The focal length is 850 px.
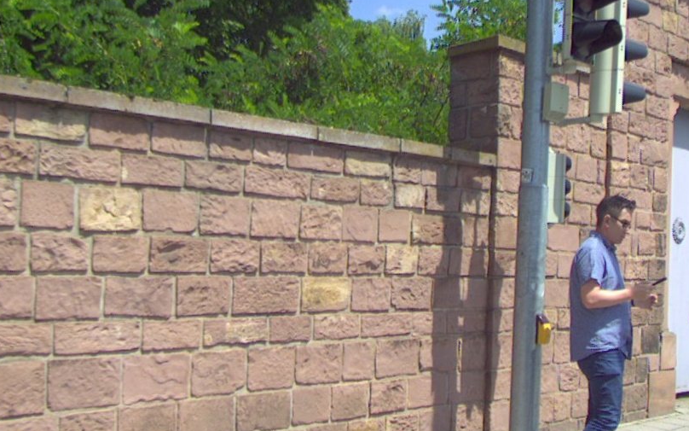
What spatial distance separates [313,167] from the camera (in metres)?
5.19

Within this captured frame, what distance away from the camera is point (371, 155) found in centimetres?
548

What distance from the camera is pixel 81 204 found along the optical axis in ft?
13.6

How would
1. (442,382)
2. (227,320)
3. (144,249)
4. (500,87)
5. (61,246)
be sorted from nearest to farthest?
(61,246) < (144,249) < (227,320) < (442,382) < (500,87)

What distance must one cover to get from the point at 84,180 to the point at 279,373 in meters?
1.61

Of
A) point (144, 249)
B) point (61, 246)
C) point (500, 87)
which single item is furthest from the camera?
point (500, 87)

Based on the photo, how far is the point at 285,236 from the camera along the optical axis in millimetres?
5015

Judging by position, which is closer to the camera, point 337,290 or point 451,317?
point 337,290

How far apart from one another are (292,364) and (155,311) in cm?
98

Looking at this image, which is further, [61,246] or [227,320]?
[227,320]

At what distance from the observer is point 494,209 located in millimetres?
6346

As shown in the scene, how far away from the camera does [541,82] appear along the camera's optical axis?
5.55 metres

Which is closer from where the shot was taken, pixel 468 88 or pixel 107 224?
pixel 107 224

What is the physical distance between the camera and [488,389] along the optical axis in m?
6.27

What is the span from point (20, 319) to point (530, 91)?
3.44 metres

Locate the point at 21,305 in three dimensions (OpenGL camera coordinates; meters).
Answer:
(-1.53, -0.41, -3.93)

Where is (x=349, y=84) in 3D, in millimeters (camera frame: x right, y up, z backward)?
(35, 1293, -8823)

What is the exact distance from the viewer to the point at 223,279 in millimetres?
4710

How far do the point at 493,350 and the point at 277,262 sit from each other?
2.12m

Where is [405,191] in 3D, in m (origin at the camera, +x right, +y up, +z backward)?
(0.40, 0.15, -5.69)

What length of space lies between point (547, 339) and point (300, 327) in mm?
1613

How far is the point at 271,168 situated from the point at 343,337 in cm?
116

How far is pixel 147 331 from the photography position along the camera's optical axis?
438cm
